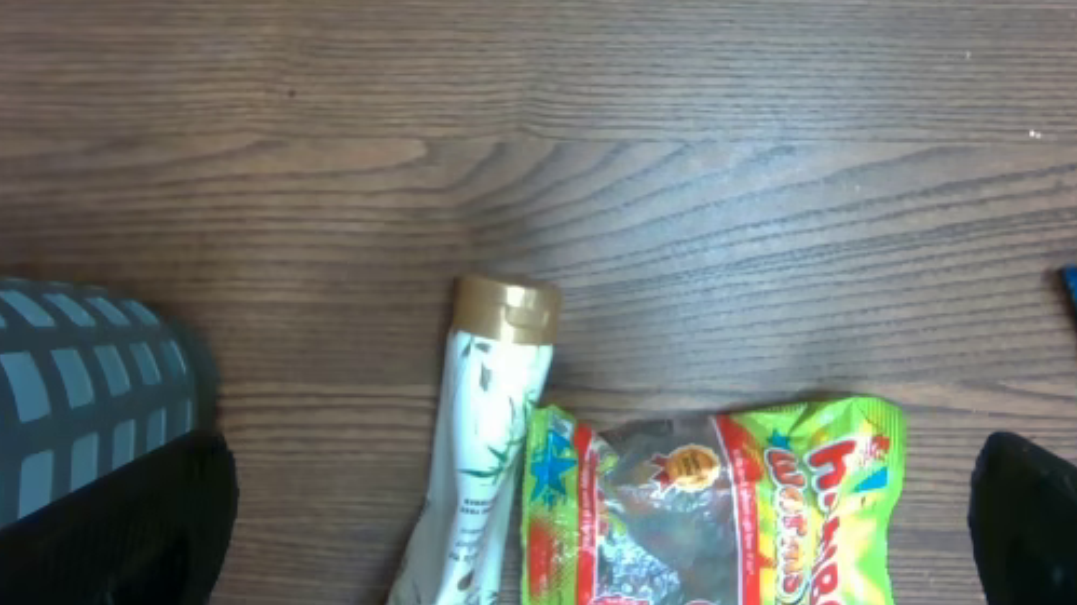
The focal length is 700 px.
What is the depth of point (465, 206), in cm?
35.4
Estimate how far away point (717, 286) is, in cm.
35.3
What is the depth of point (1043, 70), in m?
0.36
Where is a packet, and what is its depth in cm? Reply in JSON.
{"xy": [709, 511], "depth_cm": 30.5}
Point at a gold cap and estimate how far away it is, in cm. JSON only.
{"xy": [508, 307], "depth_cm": 30.3}
